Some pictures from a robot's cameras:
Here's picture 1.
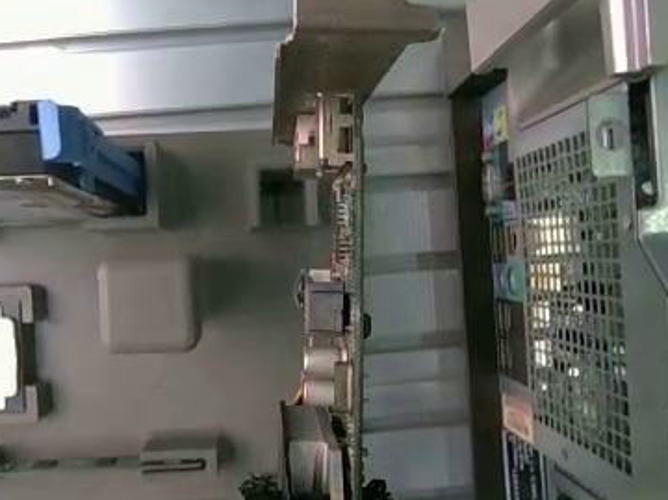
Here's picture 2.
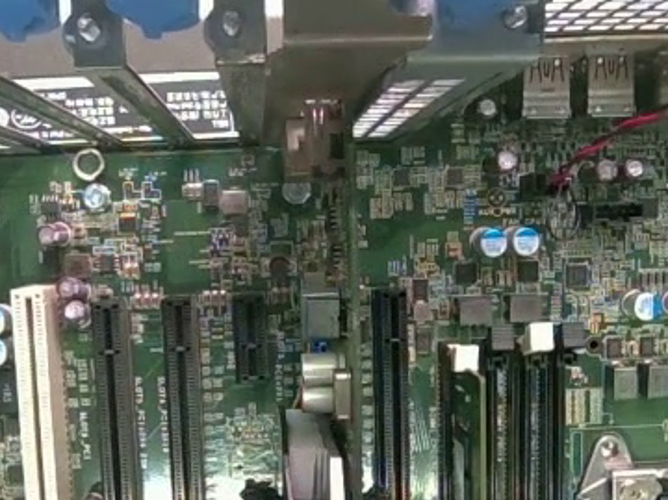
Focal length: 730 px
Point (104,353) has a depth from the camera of 20.9 cm.
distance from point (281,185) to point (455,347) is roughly 6.8 cm
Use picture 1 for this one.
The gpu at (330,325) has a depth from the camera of 14.8 cm.
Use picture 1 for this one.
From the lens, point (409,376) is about 36.9 cm away.
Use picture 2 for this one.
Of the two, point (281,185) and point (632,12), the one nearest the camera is point (632,12).
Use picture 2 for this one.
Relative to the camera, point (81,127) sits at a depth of 17.3 cm.
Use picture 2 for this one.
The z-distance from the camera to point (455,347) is 20.2 cm.
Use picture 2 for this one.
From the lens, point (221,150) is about 21.3 cm away.
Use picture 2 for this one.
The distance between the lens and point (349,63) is 11.4 cm.
